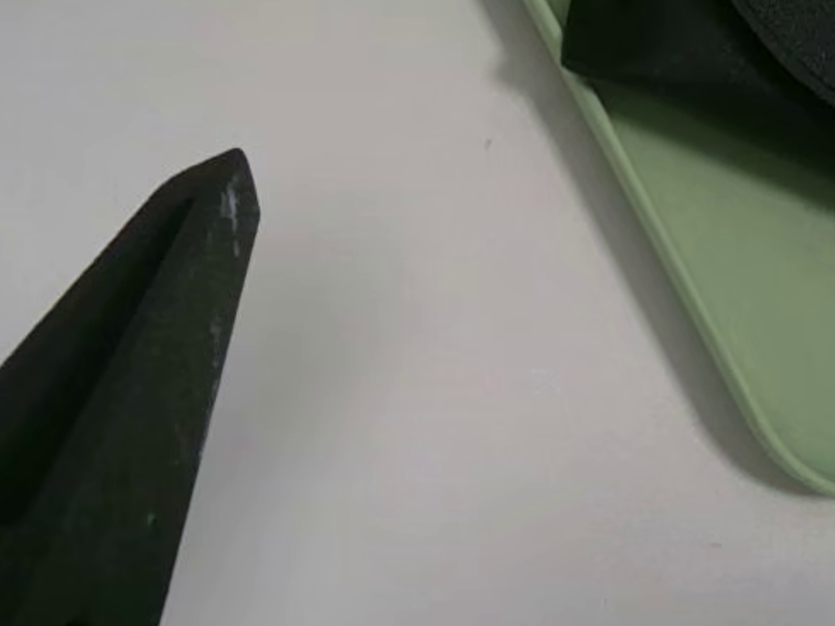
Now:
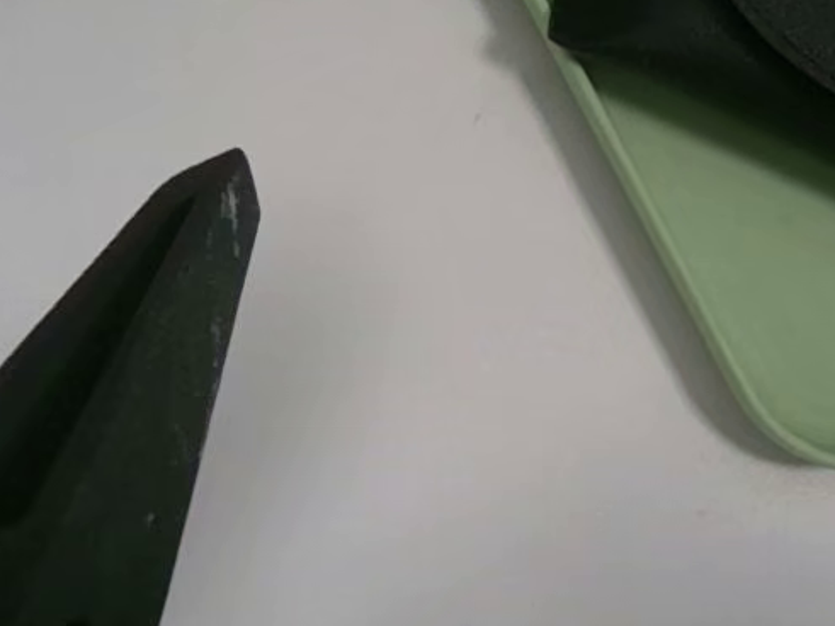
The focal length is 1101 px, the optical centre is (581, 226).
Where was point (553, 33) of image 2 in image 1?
[566, 58]
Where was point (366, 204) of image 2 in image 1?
[374, 232]
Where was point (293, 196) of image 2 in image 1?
[299, 224]
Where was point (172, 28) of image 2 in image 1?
[175, 51]
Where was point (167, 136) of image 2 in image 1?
[170, 164]
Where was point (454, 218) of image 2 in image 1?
[464, 246]
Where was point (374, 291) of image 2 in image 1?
[383, 321]
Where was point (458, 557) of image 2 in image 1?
[468, 593]
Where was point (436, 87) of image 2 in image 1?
[445, 111]
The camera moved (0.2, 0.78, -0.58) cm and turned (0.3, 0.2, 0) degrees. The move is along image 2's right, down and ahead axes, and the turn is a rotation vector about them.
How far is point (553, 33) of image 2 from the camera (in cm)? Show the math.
Match in image 1: (566, 58)
Lens distortion: small
Without the rotation = (566, 58) rotated by (-0.3, -0.2, 0) degrees = (562, 64)
Shift in y = 64 − 33 = 31 px
Pixels from centre = 64 − 226 = -162 px
Depth = (focal length × move down − pixels from centre × move ahead) / shift = (1101 × 0.78 − (-162) × (-0.58)) / 31 = (858.78 − 93.96) / 31 = 764.82 / 31 = 24.7 cm
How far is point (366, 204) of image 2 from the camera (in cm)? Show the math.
Match in image 1: (374, 232)
Lens distortion: small
Without the rotation = (374, 232) rotated by (-0.3, -0.2, 0) degrees = (370, 238)
Shift in y = 238 − 204 = 34 px
Pixels from centre = 238 − 226 = 12 px
Depth = (focal length × move down − pixels from centre × move ahead) / shift = (1101 × 0.78 − 12 × (-0.58)) / 34 = (858.78 − (-6.96)) / 34 = 865.74 / 34 = 25.5 cm
